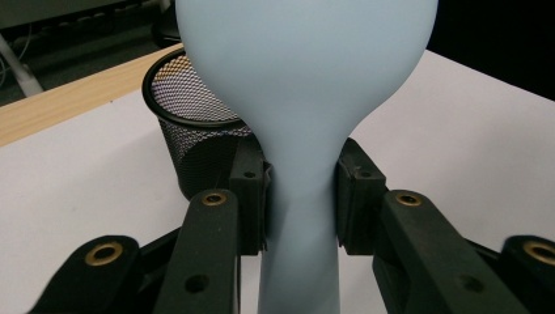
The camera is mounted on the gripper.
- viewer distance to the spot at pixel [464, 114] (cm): 32.9
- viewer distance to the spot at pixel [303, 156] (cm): 8.7
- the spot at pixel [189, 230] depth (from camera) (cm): 6.2
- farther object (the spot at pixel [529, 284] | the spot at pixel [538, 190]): spot at pixel [538, 190]
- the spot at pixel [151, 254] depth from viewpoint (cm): 6.7
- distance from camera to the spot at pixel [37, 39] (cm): 156.9
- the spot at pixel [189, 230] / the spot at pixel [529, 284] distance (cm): 6.8
